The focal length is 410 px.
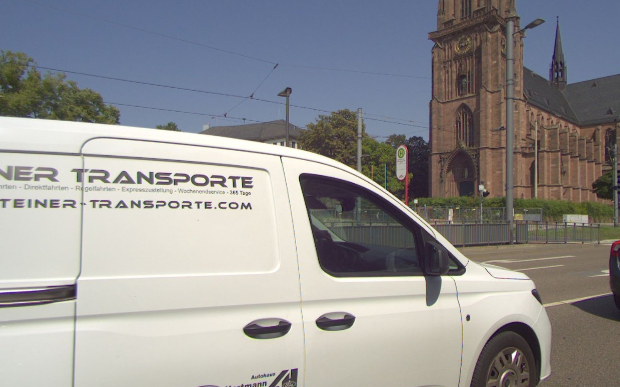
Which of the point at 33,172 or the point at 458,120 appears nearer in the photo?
the point at 33,172

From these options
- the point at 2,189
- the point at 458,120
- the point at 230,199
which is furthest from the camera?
the point at 458,120

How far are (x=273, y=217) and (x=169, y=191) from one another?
481mm

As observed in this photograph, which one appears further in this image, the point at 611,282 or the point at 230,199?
the point at 611,282

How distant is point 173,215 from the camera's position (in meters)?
1.69

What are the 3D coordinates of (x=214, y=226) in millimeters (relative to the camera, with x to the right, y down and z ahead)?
(-404, 136, 1731)

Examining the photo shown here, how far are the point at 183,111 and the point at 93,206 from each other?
549 mm

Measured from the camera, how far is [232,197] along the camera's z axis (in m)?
1.87

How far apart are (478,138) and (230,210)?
71.4 m

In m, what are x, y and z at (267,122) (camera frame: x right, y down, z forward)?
(-0.21, -0.34, 2.04)

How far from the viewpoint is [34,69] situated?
62.4 inches

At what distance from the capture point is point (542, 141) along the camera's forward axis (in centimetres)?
7036

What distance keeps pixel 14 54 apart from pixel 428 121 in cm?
7885

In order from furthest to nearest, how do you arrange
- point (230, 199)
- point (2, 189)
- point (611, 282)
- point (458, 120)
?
point (458, 120), point (611, 282), point (230, 199), point (2, 189)

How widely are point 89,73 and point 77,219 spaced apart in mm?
551

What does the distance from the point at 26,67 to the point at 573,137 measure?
3579 inches

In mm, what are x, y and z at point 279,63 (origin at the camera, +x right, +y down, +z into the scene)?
(-152, -606, 2004)

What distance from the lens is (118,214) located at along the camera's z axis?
1.59m

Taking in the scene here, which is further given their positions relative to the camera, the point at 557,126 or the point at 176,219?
the point at 557,126

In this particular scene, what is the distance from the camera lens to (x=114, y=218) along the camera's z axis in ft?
5.16

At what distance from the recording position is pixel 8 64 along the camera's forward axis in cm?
157

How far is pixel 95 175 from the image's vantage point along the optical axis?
1.65 m

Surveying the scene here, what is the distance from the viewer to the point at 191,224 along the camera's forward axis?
5.53ft
